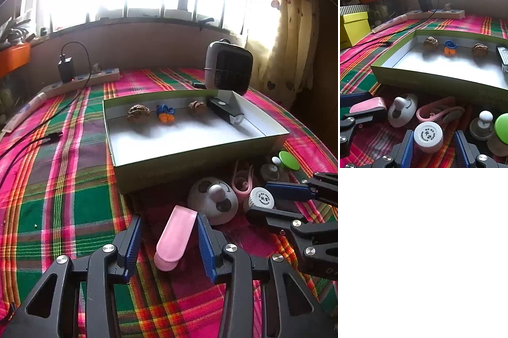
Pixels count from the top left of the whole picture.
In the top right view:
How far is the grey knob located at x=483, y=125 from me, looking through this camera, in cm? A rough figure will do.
approx. 11 cm
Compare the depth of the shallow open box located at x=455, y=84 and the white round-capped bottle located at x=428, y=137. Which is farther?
the shallow open box
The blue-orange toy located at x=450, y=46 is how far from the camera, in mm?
approx. 219 mm
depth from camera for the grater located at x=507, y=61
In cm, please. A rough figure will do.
approx. 16 cm
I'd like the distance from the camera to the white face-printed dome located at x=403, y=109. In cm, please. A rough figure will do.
approx. 13 cm
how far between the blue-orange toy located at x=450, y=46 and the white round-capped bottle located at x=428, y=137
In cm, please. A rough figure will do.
approx. 17 cm
